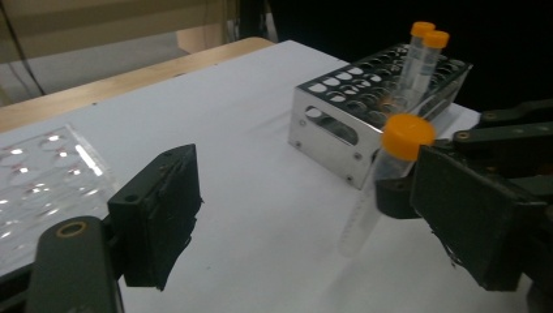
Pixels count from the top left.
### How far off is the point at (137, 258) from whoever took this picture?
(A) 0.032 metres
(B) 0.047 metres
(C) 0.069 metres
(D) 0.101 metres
(C)

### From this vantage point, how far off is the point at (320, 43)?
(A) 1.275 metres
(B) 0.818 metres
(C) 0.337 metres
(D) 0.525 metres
(A)

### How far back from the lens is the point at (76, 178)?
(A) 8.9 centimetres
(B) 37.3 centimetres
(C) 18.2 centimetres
(C)

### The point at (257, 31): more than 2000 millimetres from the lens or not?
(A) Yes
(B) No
(B)

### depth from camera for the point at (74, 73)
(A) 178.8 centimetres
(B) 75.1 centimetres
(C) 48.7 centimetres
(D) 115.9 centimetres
(A)

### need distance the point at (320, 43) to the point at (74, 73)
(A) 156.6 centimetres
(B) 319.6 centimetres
(A)

